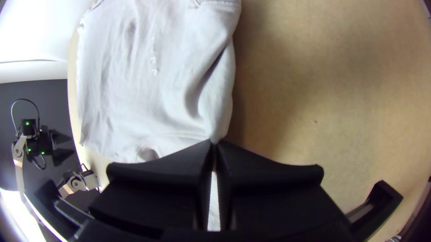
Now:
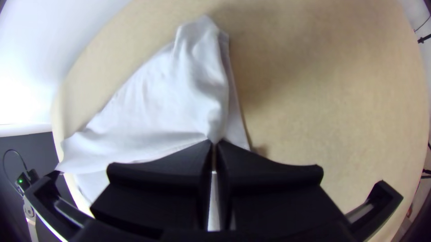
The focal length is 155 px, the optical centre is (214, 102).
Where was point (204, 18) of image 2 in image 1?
out of view
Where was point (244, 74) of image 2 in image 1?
out of view
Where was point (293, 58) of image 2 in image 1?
out of view
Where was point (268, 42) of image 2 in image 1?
out of view
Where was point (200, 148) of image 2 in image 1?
on the gripper
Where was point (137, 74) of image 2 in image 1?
out of view
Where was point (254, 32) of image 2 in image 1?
out of view
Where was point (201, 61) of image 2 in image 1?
out of view
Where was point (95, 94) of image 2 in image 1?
out of view
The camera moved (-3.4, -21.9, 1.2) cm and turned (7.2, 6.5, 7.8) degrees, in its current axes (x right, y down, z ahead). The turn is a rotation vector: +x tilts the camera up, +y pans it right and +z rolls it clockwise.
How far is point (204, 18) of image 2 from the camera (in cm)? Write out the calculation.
Same point in image 1: out of view, so can't triangulate
Depth by eye ≈ 14.8 cm
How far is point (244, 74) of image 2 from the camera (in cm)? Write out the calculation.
Same point in image 1: out of view, so can't triangulate
Depth by eye ≈ 14.0 cm
